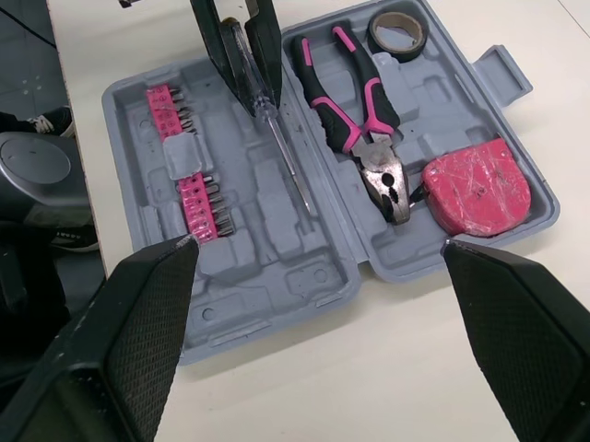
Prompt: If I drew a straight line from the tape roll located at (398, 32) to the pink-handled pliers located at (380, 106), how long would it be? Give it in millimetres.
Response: approx. 76 mm

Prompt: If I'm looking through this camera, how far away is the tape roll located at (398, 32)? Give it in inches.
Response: approx. 10.3 in

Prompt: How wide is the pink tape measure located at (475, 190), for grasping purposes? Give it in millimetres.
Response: approx. 58 mm

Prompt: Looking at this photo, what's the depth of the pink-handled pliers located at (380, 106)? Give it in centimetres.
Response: approx. 23.0 cm

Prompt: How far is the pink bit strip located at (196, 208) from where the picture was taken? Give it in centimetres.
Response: approx. 21.8 cm

